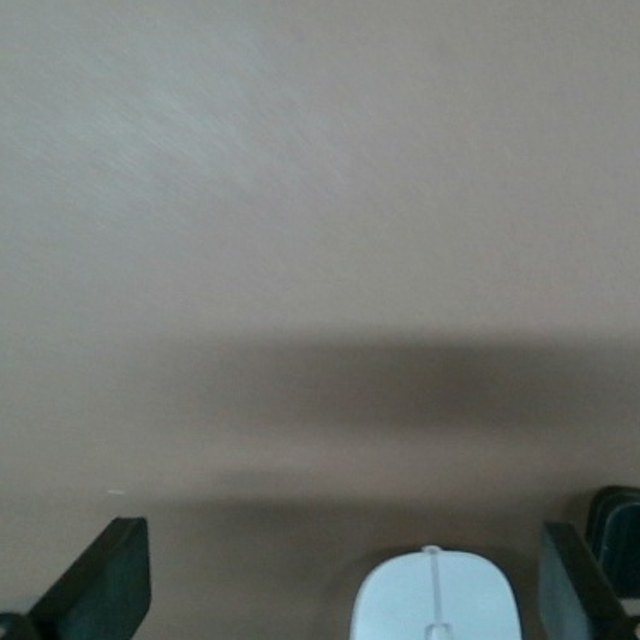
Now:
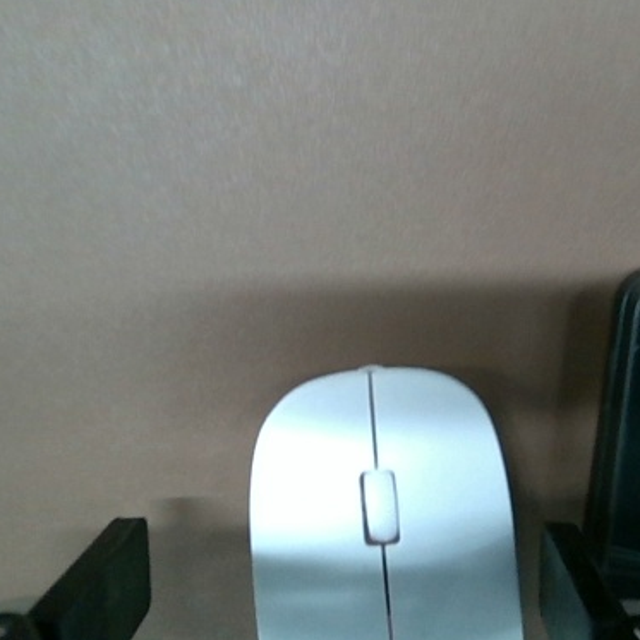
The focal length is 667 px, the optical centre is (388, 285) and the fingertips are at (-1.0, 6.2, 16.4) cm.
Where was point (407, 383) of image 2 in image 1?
[458, 563]
